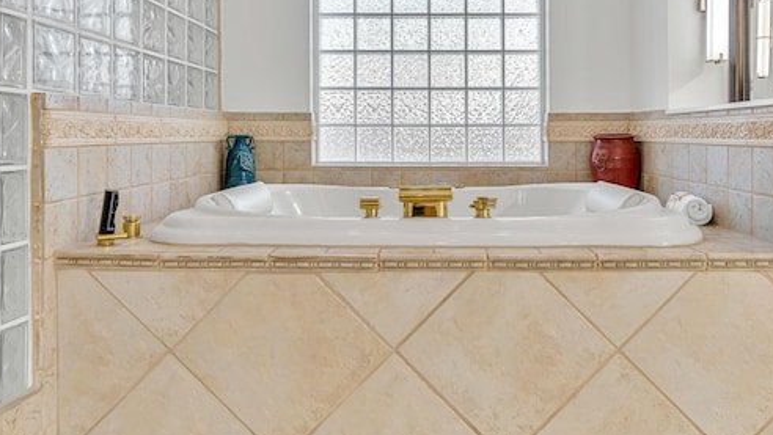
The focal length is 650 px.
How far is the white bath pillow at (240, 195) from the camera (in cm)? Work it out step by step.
Opposite edges: (213, 205), (270, 192)
Real span ≈ 21.3 cm
Apparent span = √((270 − 213)² + (205 − 192)²) = 58 px
Depth = focal length × real span ÷ apparent span = 650 × 21.3 ÷ 58 = 238.7 cm
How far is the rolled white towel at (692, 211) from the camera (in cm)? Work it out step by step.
Opposite edges: (670, 194), (712, 219)
Real span ≈ 15.2 cm
Apparent span = √((712 − 670)² + (219 − 194)²) = 49 px
Depth = focal length × real span ÷ apparent span = 650 × 15.2 ÷ 49 = 201.6 cm
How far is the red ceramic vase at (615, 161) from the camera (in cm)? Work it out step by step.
Opposite edges: (624, 133), (624, 187)
Real span ≈ 22.0 cm
Apparent span = 187 − 133 = 54 px
Depth = focal length × real span ÷ apparent span = 650 × 22.0 ÷ 54 = 264.8 cm
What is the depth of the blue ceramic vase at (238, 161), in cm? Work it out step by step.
Opposite edges: (240, 134), (240, 186)
Real span ≈ 21.4 cm
Apparent span = 186 − 134 = 52 px
Depth = focal length × real span ÷ apparent span = 650 × 21.4 ÷ 52 = 267.5 cm
